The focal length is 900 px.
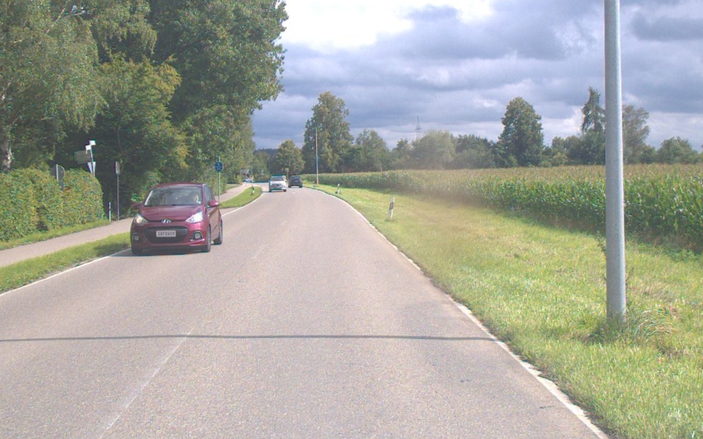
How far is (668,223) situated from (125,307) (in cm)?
1725

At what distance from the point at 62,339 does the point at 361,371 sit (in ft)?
10.9

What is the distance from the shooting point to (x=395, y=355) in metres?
7.98

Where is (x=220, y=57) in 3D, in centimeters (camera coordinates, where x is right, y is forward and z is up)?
(-804, 5474, 945)

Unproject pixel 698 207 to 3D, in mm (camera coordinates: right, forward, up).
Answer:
(8464, 22192, 296)

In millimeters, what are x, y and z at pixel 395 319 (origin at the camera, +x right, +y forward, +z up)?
(484, 10001, -1044)

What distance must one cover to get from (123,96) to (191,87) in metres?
10.5

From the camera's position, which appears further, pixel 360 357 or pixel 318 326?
pixel 318 326

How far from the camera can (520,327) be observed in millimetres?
9194

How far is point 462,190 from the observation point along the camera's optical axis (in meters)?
55.2

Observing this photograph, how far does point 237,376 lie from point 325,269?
836 centimetres

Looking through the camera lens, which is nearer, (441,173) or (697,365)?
(697,365)

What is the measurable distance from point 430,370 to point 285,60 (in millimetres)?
54542

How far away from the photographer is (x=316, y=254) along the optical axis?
18.5m

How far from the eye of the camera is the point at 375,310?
10642 mm

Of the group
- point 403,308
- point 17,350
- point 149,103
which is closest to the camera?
point 17,350

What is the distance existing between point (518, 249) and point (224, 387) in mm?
15571

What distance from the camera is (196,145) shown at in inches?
2309

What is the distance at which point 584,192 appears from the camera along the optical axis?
31.4 metres

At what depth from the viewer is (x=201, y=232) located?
19776 mm

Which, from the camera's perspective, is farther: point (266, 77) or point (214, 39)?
point (266, 77)

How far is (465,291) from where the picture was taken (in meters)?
12.1

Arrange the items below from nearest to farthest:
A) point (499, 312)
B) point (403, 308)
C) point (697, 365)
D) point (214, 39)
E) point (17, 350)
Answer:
point (697, 365), point (17, 350), point (499, 312), point (403, 308), point (214, 39)
